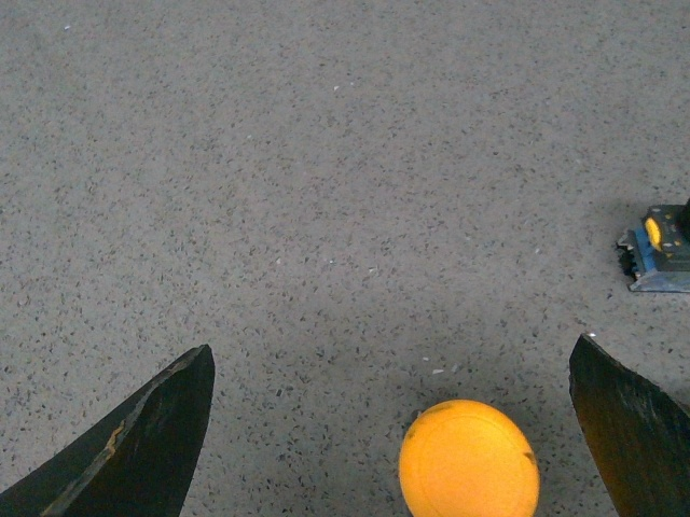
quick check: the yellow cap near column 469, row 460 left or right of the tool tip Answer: right
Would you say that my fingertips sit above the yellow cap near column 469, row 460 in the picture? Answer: yes
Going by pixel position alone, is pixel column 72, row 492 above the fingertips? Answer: no
